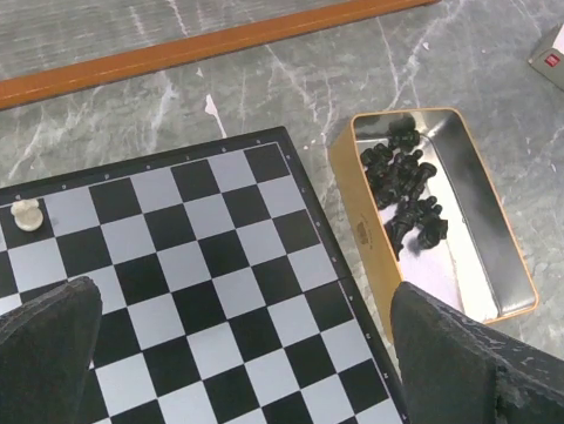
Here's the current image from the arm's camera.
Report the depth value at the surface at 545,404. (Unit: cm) 6.8
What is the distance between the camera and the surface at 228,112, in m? 0.452
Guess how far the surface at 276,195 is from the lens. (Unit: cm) 41.4
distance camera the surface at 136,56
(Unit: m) 0.422
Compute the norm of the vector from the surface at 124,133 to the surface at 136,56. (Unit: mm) 66
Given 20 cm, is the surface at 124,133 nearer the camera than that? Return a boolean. False
